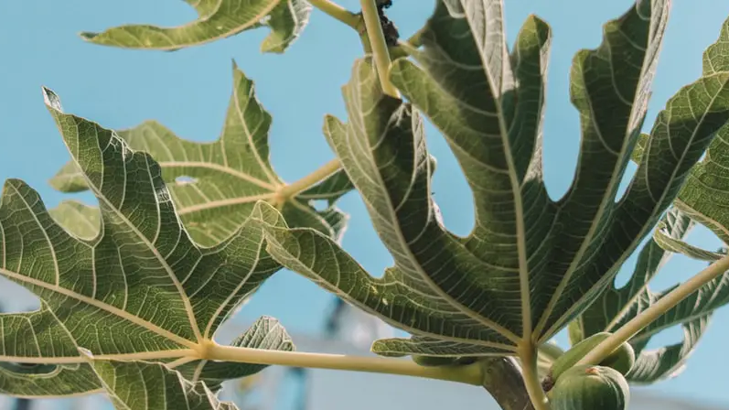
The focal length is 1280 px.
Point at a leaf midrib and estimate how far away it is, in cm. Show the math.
Location: (510, 178)
Endpoints: (483, 7), (527, 339)
Apparent size = √((527 - 483)² + (339 - 7)²) = 335 px
True size ≈ 13.5 cm
Distance = focal length · true size / apparent size = 1280 · 13.5 / 335 = 51.6 cm
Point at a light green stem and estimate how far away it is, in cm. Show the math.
Location: (345, 362)
Endpoints: (202, 351), (482, 376)
Apparent size = √((482 - 202)² + (376 - 351)²) = 281 px
True size ≈ 12.9 cm
Distance = focal length · true size / apparent size = 1280 · 12.9 / 281 = 58.8 cm
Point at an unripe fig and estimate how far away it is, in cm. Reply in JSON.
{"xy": [589, 405], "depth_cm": 49.5}
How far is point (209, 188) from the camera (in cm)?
84.4
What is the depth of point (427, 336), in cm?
54.6
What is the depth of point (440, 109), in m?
0.464
